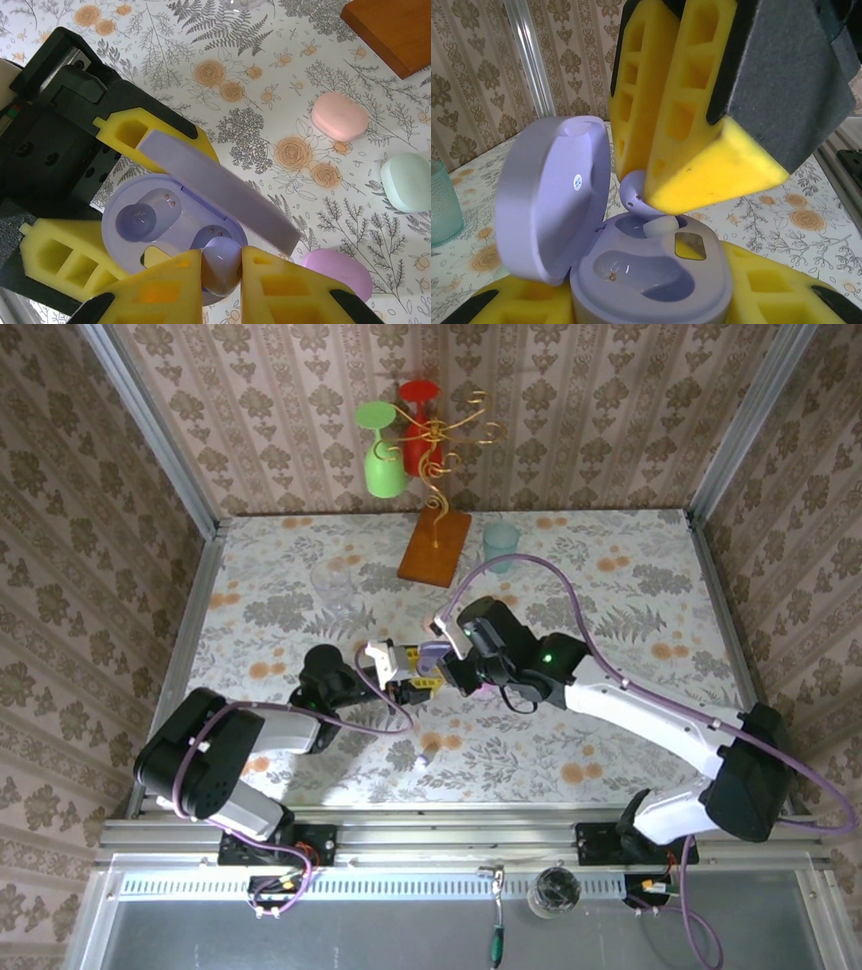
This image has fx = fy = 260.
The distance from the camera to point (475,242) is 13.7 inches.
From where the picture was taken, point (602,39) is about 27.1 inches away.
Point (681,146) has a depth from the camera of 2.5 inches.
